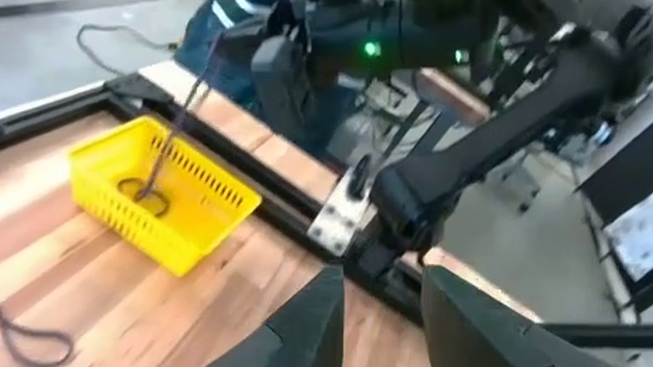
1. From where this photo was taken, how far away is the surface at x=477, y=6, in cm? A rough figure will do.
Somewhere near 29 cm.
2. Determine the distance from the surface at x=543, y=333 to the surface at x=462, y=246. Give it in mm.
About 2507 mm apart.
